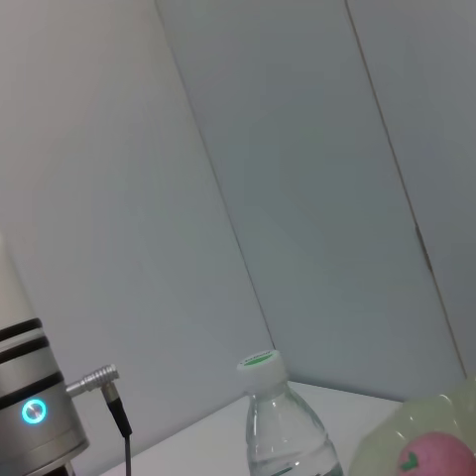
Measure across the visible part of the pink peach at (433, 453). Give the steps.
Physical size ≈ 5.3 cm
Endpoints: (401, 453), (473, 453)
Apparent size = 473 - 401 = 72 px
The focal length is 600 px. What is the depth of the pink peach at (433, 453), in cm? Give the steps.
Depth = focal length × physical size / apparent size = 600 × 5.3 / 72 = 44.2 cm
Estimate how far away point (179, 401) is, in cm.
86.9
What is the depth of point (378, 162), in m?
0.609
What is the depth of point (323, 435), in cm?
40.9
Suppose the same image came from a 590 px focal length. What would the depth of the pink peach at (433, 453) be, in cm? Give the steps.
Depth = focal length × physical size / apparent size = 590 × 5.3 / 72 = 43.4 cm
